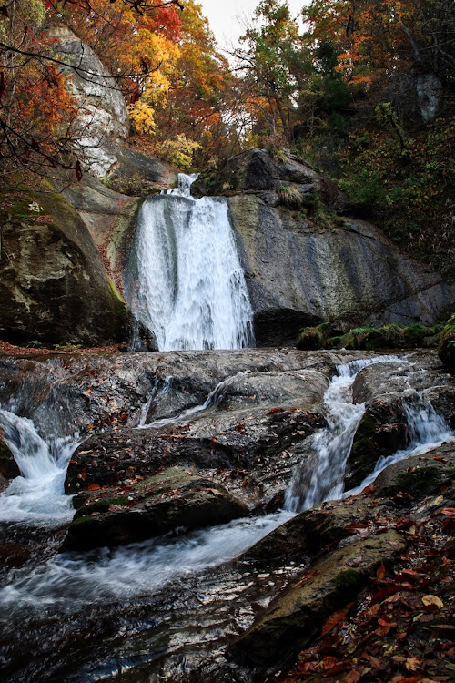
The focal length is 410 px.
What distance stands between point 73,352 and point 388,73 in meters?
17.7

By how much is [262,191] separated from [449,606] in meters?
15.1

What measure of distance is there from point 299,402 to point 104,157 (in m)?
14.9

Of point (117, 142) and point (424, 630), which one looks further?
point (117, 142)

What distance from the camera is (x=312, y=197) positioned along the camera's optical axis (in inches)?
620

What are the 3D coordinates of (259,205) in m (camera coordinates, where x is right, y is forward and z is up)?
(1.17, 14.98, 4.92)

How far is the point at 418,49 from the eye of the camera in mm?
15750

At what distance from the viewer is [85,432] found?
6.75 meters

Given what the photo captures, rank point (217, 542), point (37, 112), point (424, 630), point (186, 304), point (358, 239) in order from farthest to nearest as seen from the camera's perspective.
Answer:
point (358, 239)
point (186, 304)
point (37, 112)
point (217, 542)
point (424, 630)

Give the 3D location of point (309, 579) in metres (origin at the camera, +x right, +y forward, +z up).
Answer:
(0.51, 2.57, -1.48)

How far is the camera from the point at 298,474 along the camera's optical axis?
5.15 metres

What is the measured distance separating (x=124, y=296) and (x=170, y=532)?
890 centimetres

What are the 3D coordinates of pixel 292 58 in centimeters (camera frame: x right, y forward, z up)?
(294, 1870, 1275)

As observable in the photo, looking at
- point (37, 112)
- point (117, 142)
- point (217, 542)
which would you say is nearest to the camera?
point (217, 542)

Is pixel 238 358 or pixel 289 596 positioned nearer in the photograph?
pixel 289 596

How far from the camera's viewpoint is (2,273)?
970cm

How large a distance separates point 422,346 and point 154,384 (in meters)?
6.91

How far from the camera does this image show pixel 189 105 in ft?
75.4

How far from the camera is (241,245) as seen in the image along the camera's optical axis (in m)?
14.0

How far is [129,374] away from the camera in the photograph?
305 inches

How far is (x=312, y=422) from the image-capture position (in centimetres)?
593

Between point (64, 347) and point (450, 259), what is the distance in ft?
41.4
